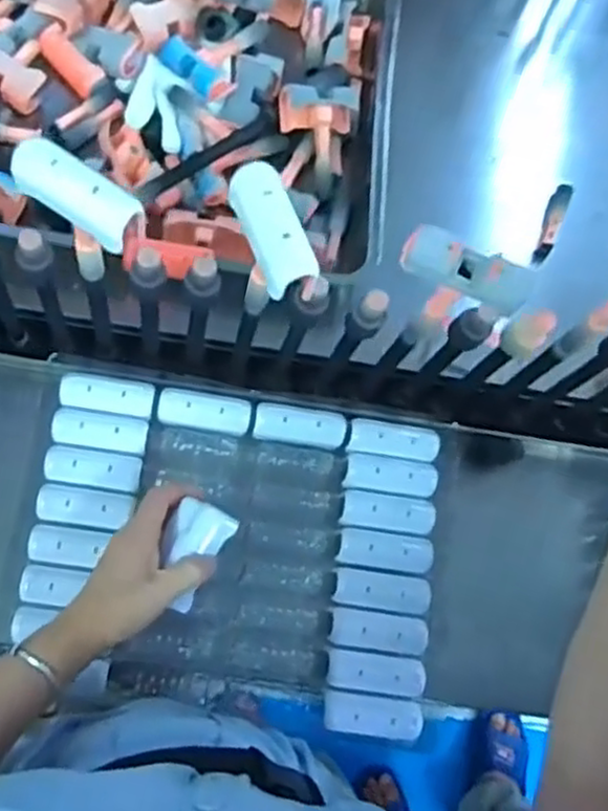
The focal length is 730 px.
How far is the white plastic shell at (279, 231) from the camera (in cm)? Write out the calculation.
Edges: (243, 164), (294, 283)
Physical size ~ 7.4 cm
Size in the image = sqrt((294 - 243)**2 + (283 - 164)**2) = 129 px
Depth = focal length * physical size / size in the image = 730 * 7.4 / 129 = 41.9 cm
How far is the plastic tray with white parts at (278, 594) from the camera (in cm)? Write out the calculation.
Edges: (28, 532), (430, 602)
Physical size ~ 33.0 cm
Size in the image = sqrt((430 - 28)**2 + (602 - 532)**2) = 408 px
Depth = focal length * physical size / size in the image = 730 * 33.0 / 408 = 59.0 cm
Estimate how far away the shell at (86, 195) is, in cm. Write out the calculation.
Edges: (13, 150), (127, 228)
Physical size ~ 7.8 cm
Size in the image = sqrt((127 - 13)**2 + (228 - 150)**2) = 138 px
Depth = focal length * physical size / size in the image = 730 * 7.8 / 138 = 41.3 cm
